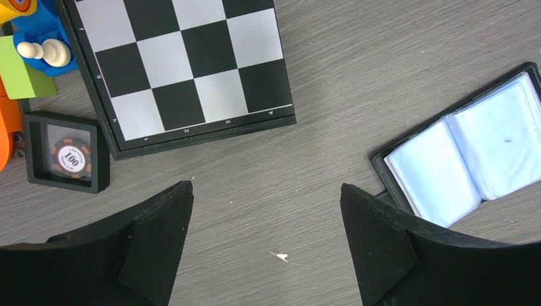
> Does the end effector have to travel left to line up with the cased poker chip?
Yep.
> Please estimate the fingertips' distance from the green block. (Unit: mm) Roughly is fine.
236mm.
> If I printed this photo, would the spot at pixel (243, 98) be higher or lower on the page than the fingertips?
Higher.
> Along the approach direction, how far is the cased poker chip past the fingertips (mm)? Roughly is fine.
91mm.
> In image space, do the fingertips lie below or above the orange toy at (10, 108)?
Below.
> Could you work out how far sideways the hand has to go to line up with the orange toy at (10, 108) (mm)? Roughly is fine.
Left: 232mm.
